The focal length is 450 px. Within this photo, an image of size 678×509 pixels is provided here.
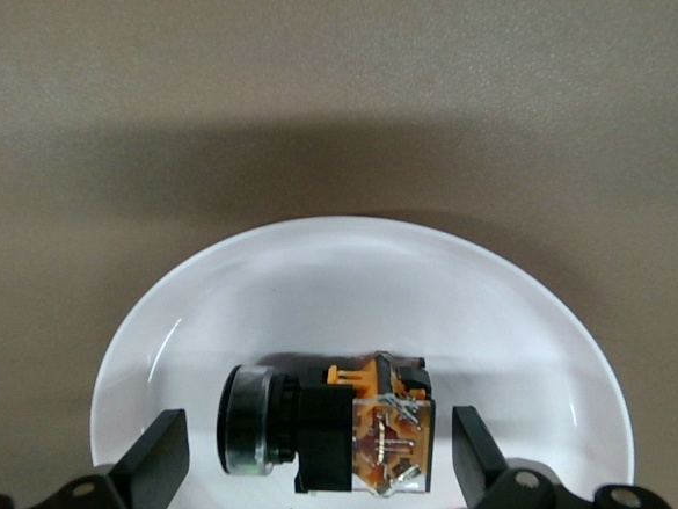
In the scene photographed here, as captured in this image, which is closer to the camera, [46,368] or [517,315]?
[517,315]

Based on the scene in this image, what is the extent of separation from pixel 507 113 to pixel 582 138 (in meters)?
0.024

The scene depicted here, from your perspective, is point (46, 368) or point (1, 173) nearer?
point (1, 173)

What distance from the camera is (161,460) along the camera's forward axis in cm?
13.1

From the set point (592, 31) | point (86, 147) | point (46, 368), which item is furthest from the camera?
point (46, 368)

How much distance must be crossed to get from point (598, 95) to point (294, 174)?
3.74 inches

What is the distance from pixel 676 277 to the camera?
0.466 ft

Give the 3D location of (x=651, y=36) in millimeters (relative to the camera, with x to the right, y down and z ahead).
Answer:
(89, -62, 124)

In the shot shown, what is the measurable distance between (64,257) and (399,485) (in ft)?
0.458

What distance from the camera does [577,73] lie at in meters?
0.129

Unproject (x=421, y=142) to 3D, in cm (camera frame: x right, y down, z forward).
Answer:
(2.6, -3.5, 13.9)

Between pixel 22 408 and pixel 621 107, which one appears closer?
pixel 621 107

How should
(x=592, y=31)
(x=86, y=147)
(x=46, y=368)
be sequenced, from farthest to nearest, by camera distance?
1. (x=46, y=368)
2. (x=86, y=147)
3. (x=592, y=31)

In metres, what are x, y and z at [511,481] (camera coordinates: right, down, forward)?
(0.040, 0.053, 0.103)

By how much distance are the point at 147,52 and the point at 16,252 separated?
0.088 m

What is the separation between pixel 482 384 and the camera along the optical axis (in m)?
0.156

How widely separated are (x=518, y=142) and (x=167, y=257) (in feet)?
0.403

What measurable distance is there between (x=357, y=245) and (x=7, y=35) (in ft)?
0.423

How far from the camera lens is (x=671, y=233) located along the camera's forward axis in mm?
138

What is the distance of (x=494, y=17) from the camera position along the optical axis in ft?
0.417

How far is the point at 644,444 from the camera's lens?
160mm

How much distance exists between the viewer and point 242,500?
18.1cm

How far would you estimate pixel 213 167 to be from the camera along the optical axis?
0.148 meters
